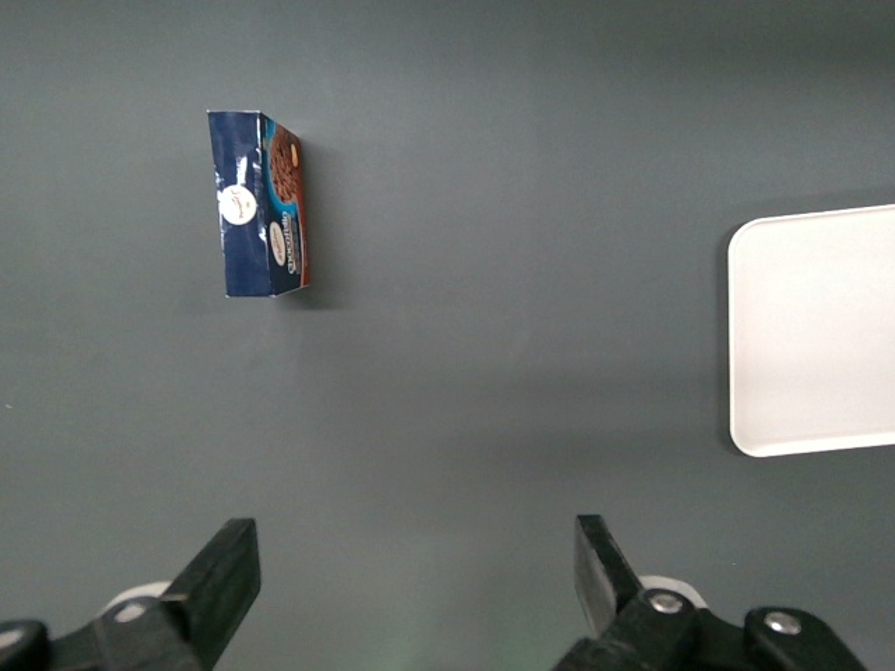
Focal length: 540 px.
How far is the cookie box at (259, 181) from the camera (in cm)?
44.7
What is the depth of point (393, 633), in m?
0.665
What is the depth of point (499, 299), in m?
0.585
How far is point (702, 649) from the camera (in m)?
0.097
